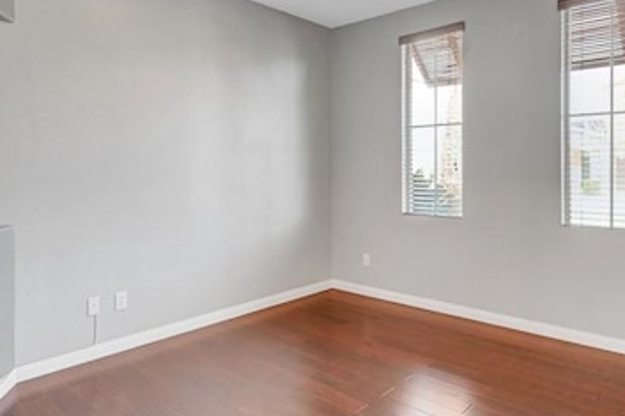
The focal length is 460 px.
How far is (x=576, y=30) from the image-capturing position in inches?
131

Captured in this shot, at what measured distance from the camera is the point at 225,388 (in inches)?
115

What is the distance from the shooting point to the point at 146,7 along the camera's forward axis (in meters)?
3.44

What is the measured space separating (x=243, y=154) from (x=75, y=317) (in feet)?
6.12

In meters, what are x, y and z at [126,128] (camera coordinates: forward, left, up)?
(3.41, 1.36, 0.60)

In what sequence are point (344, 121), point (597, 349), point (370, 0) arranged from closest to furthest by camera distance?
1. point (597, 349)
2. point (370, 0)
3. point (344, 121)

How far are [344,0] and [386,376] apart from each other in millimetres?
3249

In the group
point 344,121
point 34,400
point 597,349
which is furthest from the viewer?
point 344,121

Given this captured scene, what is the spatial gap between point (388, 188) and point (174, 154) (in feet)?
6.98

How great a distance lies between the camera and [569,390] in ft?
9.18

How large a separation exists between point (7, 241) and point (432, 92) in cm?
355

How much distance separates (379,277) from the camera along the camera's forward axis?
4.81 meters

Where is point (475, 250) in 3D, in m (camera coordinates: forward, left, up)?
(4.04, -1.44, -0.36)

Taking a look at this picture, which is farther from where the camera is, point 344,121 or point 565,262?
point 344,121

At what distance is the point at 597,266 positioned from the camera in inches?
132

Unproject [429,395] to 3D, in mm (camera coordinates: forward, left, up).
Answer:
(2782, -694, -1086)

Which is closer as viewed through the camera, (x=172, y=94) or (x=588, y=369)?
(x=588, y=369)

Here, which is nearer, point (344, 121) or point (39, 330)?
point (39, 330)

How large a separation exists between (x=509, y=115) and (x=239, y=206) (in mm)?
2485

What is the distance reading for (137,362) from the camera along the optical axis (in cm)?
331

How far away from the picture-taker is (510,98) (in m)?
3.70

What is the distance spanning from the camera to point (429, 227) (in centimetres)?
437

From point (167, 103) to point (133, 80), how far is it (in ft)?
1.02
